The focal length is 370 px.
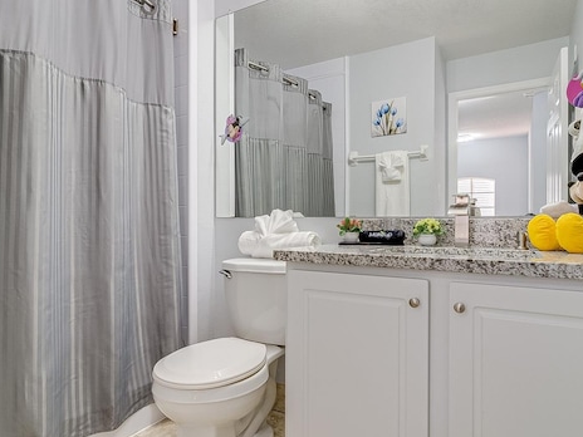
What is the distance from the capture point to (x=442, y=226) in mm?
1454

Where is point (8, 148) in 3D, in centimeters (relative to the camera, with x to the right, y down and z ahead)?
(-91, -22, 123)

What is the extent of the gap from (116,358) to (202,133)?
3.75 ft

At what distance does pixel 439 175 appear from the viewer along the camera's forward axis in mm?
1481

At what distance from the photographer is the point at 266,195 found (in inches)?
76.6

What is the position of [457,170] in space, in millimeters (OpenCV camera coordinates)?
(669, -193, 1455)

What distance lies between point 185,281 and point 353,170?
1.02 meters

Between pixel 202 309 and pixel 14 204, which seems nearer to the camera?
pixel 14 204

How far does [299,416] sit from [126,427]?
2.99ft

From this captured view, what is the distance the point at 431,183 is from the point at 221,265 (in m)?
1.09

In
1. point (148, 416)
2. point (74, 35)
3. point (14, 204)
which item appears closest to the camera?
point (14, 204)

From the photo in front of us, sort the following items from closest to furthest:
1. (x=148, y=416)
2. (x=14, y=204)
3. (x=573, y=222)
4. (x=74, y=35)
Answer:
(x=573, y=222), (x=14, y=204), (x=74, y=35), (x=148, y=416)

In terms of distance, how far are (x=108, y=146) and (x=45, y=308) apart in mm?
635

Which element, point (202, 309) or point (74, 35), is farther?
point (202, 309)

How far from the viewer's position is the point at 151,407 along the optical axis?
1735 millimetres

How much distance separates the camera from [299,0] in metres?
1.81

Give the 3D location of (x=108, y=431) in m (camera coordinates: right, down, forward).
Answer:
(-0.73, 0.85, 1.49)

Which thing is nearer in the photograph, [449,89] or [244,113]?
[449,89]

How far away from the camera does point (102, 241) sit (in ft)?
4.86

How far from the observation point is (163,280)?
5.72 feet

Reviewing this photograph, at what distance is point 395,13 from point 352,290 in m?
1.24

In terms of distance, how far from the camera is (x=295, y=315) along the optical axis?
1.17 metres

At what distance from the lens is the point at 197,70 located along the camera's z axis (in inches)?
77.4
